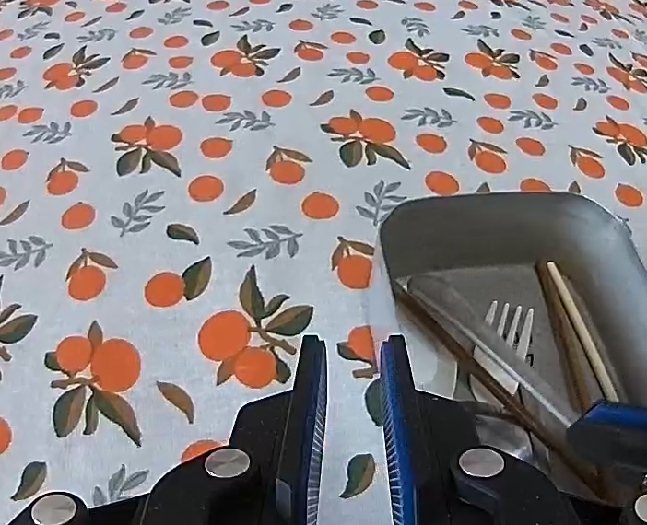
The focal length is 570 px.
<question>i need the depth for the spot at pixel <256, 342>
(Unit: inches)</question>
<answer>10.2 in.</answer>
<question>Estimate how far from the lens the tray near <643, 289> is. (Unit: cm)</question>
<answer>22.9 cm.</answer>
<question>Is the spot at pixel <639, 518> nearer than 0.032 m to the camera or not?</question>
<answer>No.</answer>
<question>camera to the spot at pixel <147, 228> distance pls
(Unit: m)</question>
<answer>0.302 m.</answer>
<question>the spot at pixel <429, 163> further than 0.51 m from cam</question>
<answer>No.</answer>
